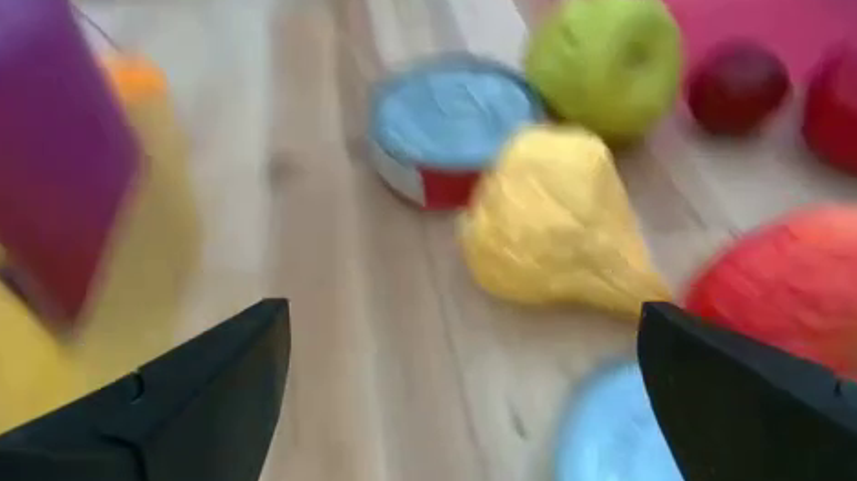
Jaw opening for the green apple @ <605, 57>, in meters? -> 0.067 meters
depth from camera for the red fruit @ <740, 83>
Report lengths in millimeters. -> 286 millimeters
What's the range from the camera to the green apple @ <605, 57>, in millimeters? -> 266 millimeters
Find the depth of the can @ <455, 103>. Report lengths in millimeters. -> 298 millimeters
